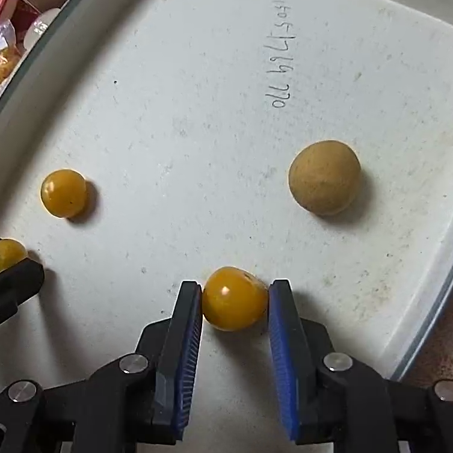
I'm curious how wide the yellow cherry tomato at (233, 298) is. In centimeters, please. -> I'd estimate 2.1cm.
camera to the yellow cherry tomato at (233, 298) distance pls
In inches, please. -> 4.5in from the camera.
